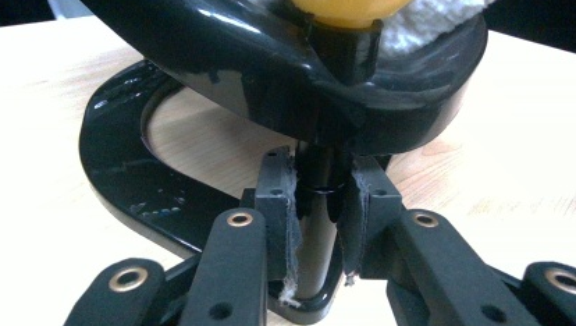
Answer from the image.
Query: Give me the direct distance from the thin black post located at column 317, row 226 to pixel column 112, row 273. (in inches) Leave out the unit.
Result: 2.3
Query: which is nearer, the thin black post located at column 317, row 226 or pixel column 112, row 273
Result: pixel column 112, row 273
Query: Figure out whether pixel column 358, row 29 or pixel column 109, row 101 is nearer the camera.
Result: pixel column 358, row 29
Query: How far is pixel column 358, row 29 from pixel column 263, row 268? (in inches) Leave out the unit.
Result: 2.1
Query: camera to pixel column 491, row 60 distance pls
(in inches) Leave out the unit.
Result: 14.9
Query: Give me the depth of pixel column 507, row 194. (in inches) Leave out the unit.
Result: 7.8
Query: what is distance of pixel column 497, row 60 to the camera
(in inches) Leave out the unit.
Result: 15.0
